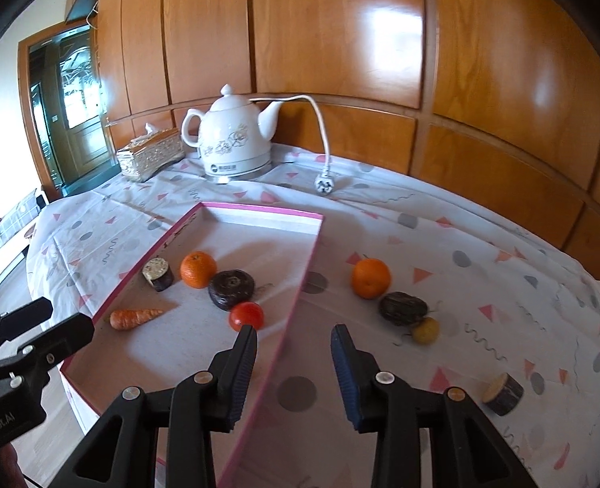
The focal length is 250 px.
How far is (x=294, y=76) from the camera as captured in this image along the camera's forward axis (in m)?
0.440

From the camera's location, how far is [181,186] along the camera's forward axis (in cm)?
46.7

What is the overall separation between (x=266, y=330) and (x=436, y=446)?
17.9cm

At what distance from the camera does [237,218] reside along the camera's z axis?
34.0 centimetres

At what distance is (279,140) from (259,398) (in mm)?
544

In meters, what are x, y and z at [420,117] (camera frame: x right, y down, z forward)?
(0.220, -0.236, 0.372)

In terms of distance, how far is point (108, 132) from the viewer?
103.4cm

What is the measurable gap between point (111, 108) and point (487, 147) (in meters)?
1.560

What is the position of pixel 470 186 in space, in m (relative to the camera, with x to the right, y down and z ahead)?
(0.322, -0.115, 0.376)

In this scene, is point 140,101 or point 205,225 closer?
point 205,225

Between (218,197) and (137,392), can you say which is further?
(218,197)

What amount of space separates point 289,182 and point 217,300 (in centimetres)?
29.9

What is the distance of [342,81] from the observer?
0.400 metres

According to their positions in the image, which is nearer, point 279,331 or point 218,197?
point 279,331

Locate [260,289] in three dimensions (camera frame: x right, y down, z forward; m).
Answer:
(-0.040, 0.047, 0.249)

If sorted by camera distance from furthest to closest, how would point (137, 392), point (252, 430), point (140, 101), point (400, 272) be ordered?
1. point (140, 101)
2. point (400, 272)
3. point (252, 430)
4. point (137, 392)

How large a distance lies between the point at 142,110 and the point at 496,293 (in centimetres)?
122.2

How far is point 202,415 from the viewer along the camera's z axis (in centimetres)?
5.6

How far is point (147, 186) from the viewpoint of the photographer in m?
0.501

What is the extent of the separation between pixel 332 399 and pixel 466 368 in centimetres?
14.1

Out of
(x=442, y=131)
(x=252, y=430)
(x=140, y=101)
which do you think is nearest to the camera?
(x=252, y=430)

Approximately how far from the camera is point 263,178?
46.5cm

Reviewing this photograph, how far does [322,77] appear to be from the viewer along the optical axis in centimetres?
41.3
